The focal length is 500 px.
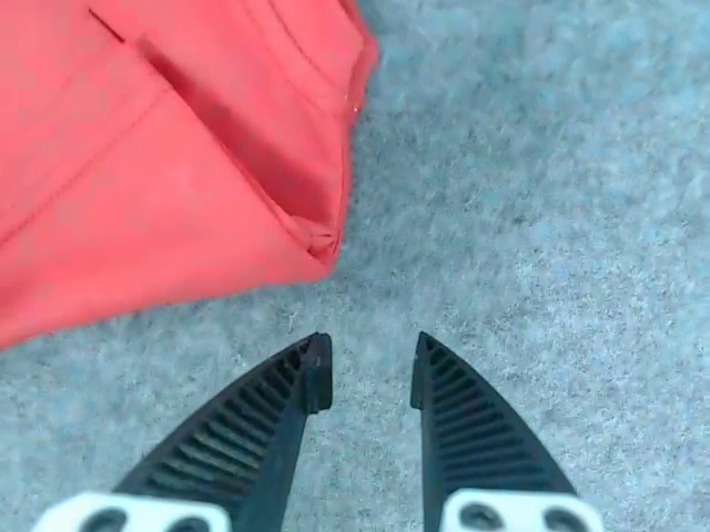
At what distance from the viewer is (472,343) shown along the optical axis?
191 mm

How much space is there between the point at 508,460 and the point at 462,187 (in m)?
0.11

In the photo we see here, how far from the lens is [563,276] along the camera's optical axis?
0.19 metres

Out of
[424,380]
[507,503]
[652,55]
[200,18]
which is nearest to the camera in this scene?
[507,503]

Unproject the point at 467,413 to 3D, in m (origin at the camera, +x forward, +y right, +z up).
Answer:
(0.100, 0.020, -0.030)

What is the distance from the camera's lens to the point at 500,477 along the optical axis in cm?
8.4

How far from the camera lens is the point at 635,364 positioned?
20.2cm

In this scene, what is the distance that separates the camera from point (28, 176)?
0.485 feet

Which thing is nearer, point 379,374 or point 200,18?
point 200,18

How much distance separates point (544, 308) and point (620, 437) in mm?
67

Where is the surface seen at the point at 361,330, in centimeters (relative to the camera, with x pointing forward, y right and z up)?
(18.4, -0.2, -2.4)

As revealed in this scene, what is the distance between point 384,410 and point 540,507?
0.388 ft

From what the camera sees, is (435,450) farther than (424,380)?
No

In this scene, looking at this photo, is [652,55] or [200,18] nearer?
[200,18]

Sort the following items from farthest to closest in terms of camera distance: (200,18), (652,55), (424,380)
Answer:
(652,55), (200,18), (424,380)

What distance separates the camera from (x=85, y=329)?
0.17m

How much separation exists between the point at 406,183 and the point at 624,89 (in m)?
0.09

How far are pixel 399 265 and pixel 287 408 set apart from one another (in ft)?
0.29

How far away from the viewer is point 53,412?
0.570 ft

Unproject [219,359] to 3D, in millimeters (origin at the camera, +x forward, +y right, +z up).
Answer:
(178, -52, -33)

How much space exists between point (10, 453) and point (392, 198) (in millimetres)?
161

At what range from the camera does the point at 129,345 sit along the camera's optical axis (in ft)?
0.57

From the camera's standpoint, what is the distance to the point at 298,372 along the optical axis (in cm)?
11.6
